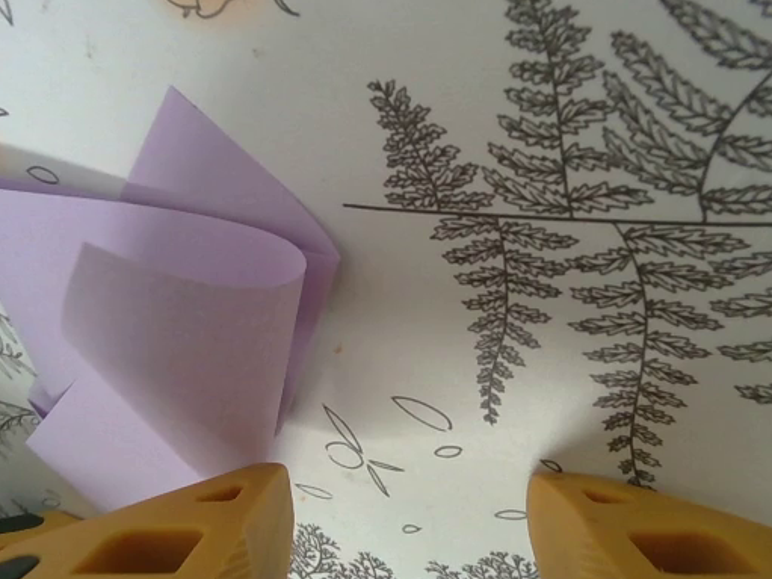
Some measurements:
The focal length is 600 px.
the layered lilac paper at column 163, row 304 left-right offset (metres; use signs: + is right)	-0.04
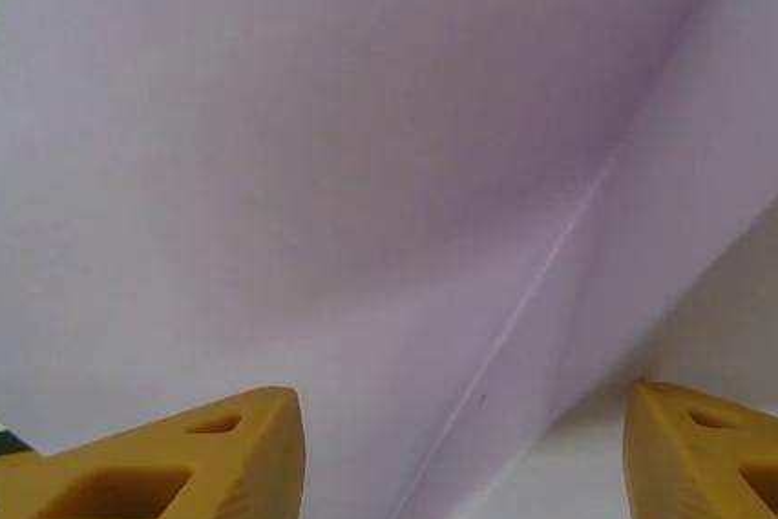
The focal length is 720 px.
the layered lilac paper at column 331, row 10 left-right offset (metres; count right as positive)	-0.02
